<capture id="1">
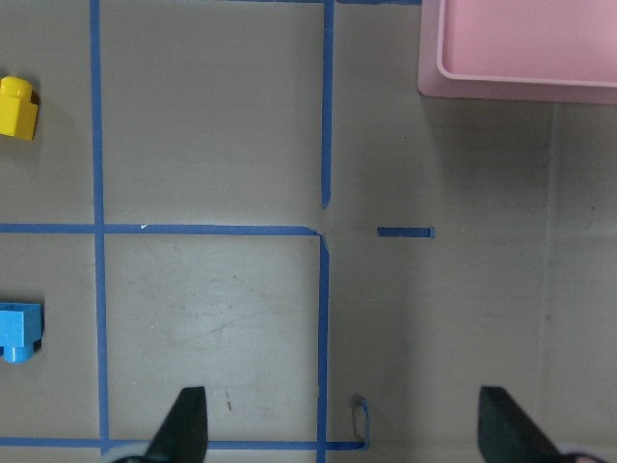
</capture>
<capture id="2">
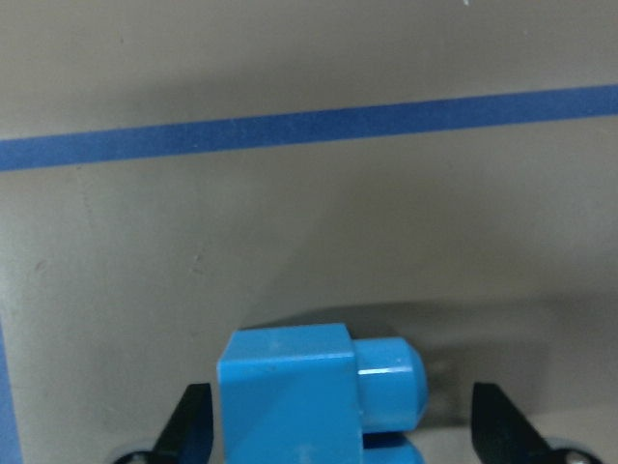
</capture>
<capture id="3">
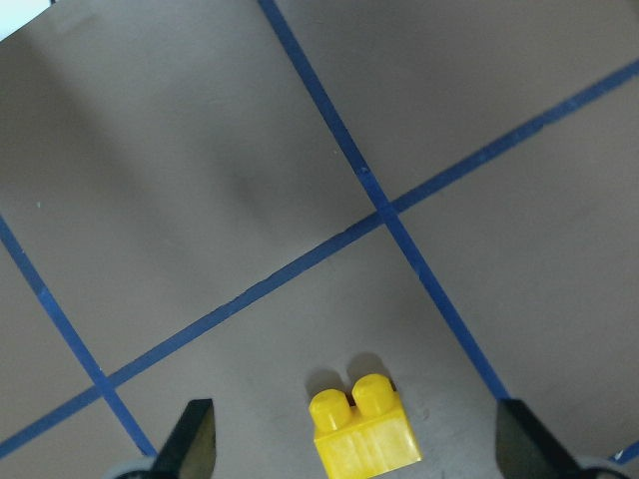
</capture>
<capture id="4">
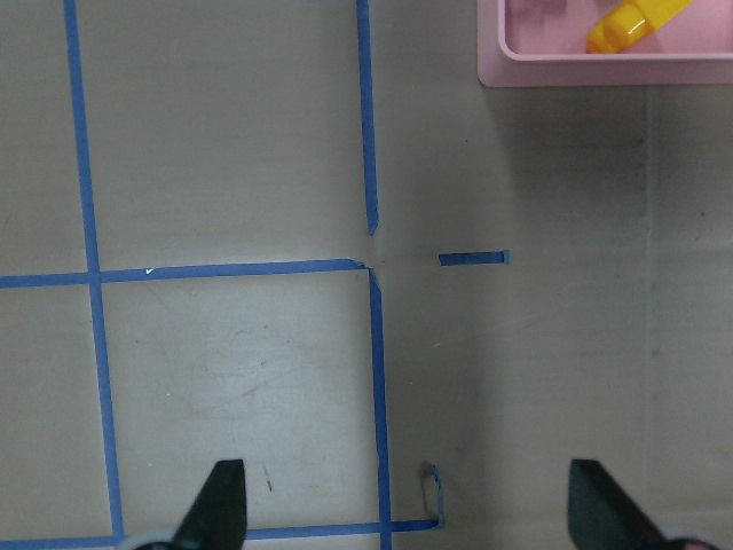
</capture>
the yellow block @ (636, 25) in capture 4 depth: 15.5 inches
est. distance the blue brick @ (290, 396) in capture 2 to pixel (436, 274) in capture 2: 2.5 inches
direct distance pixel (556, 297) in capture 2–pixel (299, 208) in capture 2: 3.6 inches
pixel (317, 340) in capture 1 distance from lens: 19.2 inches
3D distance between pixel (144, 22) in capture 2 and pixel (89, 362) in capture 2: 4.4 inches
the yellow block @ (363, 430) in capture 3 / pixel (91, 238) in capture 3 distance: 9.1 inches
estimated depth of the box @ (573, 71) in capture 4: 15.7 inches
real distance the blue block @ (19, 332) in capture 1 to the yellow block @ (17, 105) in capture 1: 8.9 inches
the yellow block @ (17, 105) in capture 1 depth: 17.1 inches
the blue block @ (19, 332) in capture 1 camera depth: 17.8 inches
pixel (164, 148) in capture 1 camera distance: 18.5 inches
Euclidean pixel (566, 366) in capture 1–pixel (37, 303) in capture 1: 22.9 inches
